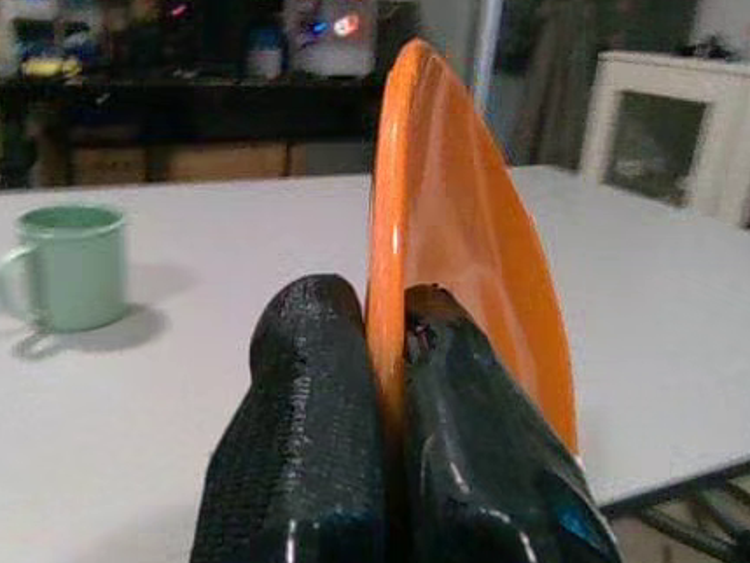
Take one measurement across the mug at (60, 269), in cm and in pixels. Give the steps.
Physical size ≈ 9.7 cm
Edge pixels: (60, 207), (60, 331)
Size in pixels = 331 − 207 = 124 px
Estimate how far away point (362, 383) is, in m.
0.07
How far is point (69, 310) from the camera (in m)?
0.51
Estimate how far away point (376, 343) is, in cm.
7.6
